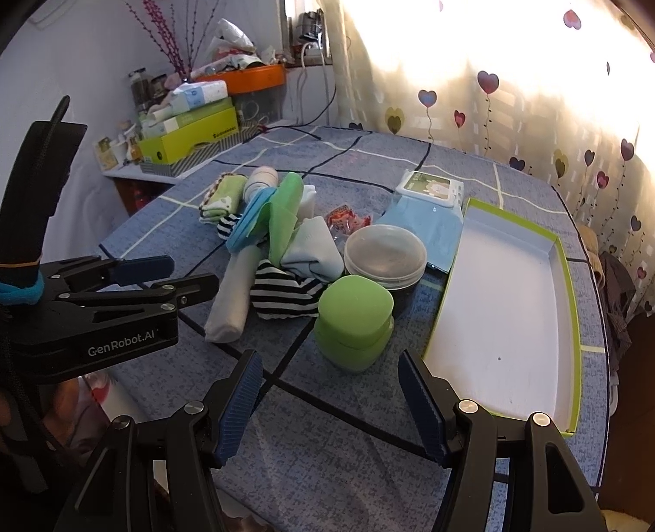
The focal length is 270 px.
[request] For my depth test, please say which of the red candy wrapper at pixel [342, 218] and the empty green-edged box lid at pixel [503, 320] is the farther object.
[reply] the red candy wrapper
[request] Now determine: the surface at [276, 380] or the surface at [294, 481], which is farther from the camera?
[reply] the surface at [276, 380]
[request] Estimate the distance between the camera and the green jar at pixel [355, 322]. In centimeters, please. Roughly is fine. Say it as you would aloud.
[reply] seventeen centimetres
